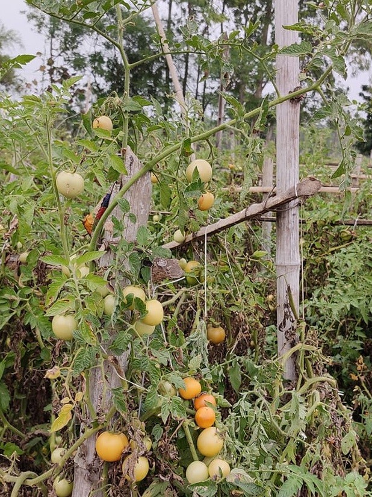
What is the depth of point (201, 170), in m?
1.03
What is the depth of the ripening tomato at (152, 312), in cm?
95.3
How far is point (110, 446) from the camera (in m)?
0.95
